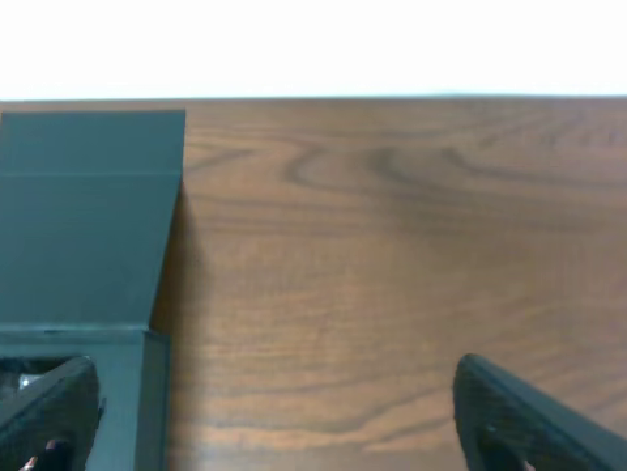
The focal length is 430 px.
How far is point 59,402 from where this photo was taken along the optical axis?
7.5 cm

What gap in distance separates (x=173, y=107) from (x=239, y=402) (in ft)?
1.015

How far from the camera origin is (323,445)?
358 mm

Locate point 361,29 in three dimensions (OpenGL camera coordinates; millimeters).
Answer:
(45, 199, -413)

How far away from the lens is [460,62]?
0.461 meters

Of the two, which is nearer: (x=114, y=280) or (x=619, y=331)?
(x=114, y=280)

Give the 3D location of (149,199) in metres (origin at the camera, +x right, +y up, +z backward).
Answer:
(-0.160, 0.035, -0.399)

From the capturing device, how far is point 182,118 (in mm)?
444

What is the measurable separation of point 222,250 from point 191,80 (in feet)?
0.656

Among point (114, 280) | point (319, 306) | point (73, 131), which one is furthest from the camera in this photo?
point (73, 131)

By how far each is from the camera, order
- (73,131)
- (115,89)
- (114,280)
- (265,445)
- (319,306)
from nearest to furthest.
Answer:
(114,280)
(265,445)
(319,306)
(73,131)
(115,89)

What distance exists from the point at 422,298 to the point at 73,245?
1.044ft

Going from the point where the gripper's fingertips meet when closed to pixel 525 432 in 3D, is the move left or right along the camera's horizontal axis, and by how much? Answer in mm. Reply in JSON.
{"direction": "right", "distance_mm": 43}

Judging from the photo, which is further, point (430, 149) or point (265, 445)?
point (430, 149)

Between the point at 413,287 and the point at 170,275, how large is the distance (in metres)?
0.229

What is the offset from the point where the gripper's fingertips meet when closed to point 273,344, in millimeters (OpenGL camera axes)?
(-27, -64, -285)

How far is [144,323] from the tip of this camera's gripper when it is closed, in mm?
236

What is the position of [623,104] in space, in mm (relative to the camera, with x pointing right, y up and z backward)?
(344, 147, -507)

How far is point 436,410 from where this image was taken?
1.237 ft

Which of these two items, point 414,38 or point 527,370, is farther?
point 414,38

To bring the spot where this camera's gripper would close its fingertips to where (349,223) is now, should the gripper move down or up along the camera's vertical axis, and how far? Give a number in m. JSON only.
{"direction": "up", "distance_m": 0.047}

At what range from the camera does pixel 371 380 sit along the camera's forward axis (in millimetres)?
379

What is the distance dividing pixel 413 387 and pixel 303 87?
331 mm

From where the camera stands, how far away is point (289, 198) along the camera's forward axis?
1.403ft

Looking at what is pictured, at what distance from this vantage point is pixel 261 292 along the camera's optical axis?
0.394m

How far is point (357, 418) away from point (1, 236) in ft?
1.150

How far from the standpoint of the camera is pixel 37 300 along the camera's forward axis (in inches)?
12.00
